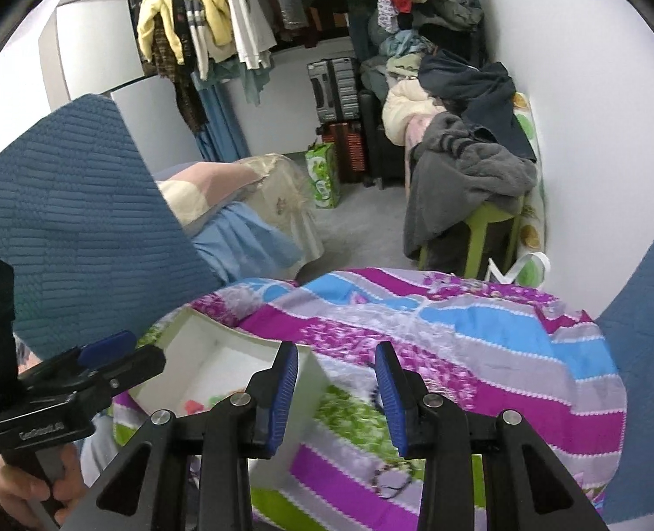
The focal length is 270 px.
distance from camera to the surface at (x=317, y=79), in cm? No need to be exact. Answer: 129cm
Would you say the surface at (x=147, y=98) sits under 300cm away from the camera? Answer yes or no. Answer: yes
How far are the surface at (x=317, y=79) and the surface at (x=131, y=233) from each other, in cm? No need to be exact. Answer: 141cm
